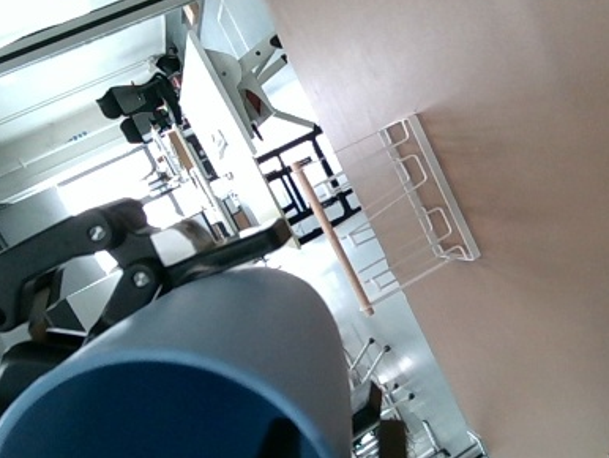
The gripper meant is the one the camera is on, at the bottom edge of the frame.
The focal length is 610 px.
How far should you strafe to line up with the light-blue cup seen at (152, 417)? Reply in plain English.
Roughly 6cm to the left for the light-blue cup seen at (152, 417).

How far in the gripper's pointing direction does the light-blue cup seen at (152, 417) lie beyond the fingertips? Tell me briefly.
The light-blue cup seen at (152, 417): 3cm.

